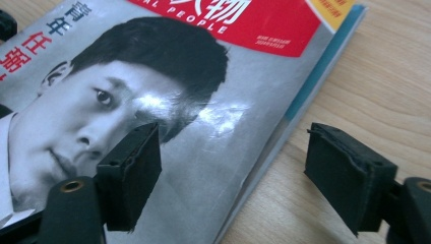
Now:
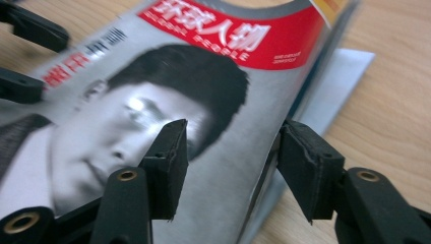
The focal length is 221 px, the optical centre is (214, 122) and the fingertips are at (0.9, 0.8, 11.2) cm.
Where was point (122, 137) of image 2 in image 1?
[89, 121]
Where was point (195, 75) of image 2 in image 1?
[168, 50]
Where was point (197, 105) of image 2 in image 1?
[172, 81]
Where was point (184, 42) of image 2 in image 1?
[154, 13]
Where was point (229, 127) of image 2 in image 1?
[207, 106]
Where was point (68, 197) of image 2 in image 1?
[28, 190]
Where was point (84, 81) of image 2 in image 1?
[46, 64]
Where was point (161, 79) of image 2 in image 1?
[131, 56]
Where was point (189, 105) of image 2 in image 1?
[163, 82]
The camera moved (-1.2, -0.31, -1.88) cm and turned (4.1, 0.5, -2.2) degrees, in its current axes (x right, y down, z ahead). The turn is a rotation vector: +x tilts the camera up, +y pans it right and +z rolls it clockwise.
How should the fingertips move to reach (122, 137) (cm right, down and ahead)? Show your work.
Same point in image 1: (89, 121)
Lens distortion: small
Without the rotation = (89, 121) rotated by (-4.1, -0.5, 2.2) degrees = (86, 132)
Parallax in x = 86 - 122 = -36 px
Pixels from centre = 86 - 214 = -128 px
Depth = (focal length * move right - pixels from centre * move ahead) / parallax = (221 * (-1.2) - (-128) * (-1.88)) / (-36) = (-265.2 - 240.64) / (-36) = -505.84 / (-36) = 14.1 cm
Right of the camera = (x - centre x) * depth / focal length = (122 - 214) * 14.1 / 221 = -5.9 cm
Down from the camera = (y - centre y) * depth / focal length = (137 - 122) * 14.1 / 221 = 1.0 cm
From the fingertips = (right, down, depth) - fingertips = (-5.9, 1.0, 14.1) - (0.9, 0.8, 11.2) = (-6.8, 0.2, 2.9) cm
Would closing now pinch that exact spot? no
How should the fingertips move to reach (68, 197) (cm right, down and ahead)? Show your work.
Same point in image 1: (28, 190)
Lens distortion: small
Without the rotation = (28, 190) rotated by (-4.1, -0.5, 2.2) degrees = (17, 201)
Parallax in x = 17 - 68 = -51 px
Pixels from centre = 17 - 214 = -197 px
Depth = (focal length * move right - pixels from centre * move ahead) / parallax = (221 * (-1.2) - (-197) * (-1.88)) / (-51) = (-265.2 - 370.36) / (-51) = -635.56 / (-51) = 12.5 cm
Right of the camera = (x - centre x) * depth / focal length = (68 - 214) * 12.5 / 221 = -8.3 cm
Down from the camera = (y - centre y) * depth / focal length = (197 - 122) * 12.5 / 221 = 4.2 cm
From the fingertips = (right, down, depth) - fingertips = (-8.3, 4.2, 12.5) - (0.9, 0.8, 11.2) = (-9.2, 3.4, 1.3) cm
Would closing now pinch that exact spot? no
